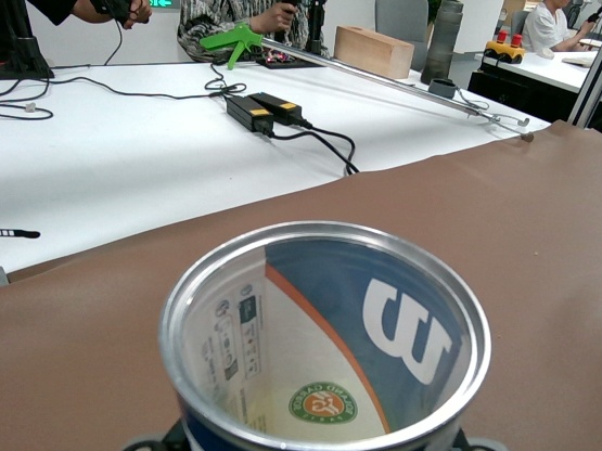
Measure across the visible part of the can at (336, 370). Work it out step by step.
Actual size ~ 7.5 cm
Endpoints: (167, 370), (485, 370)
Apparent size = 485 - 167 = 318 px
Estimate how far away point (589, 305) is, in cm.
45.4
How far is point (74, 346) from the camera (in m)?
0.32
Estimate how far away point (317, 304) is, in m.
0.15
